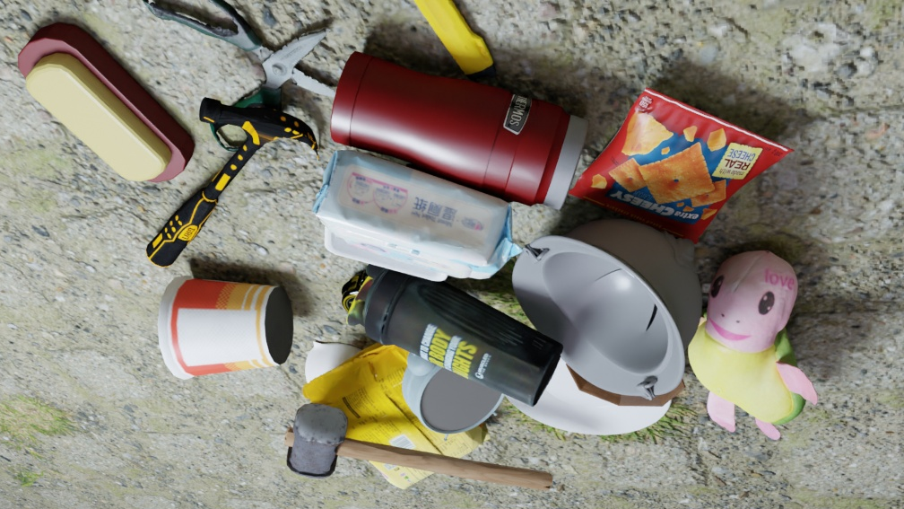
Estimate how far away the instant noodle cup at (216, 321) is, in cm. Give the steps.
Edges: (157, 327), (293, 327)
Physical size parallel to the image plane ≈ 16.2 cm
Size in the image = 293 − 157 = 136 px
Focal length ≈ 820 px
Distance = focal length × physical size ÷ size in the image = 820 × 16.2 ÷ 136 = 97.7 cm
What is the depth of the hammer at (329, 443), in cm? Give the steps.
Edges: (286, 461), (550, 475)
Physical size parallel to the image plane ≈ 31.9 cm
Size in the image = √((550 − 286)² + (475 − 461)²) = 264 px
Distance = focal length × physical size ÷ size in the image = 820 × 31.9 ÷ 264 = 99.1 cm
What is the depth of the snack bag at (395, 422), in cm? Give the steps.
Edges: (357, 353), (461, 457)
Physical size parallel to the image plane ≈ 18.8 cm
Size in the image = √((461 − 357)² + (457 − 353)²) = 147 px
Distance = focal length × physical size ÷ size in the image = 820 × 18.8 ÷ 147 = 104.9 cm
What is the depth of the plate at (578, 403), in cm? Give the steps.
Edges: (509, 400), (670, 406)
Physical size parallel to the image plane ≈ 19.7 cm
Size in the image = √((670 − 509)² + (406 − 400)²) = 161 px
Distance = focal length × physical size ÷ size in the image = 820 × 19.7 ÷ 161 = 100.3 cm
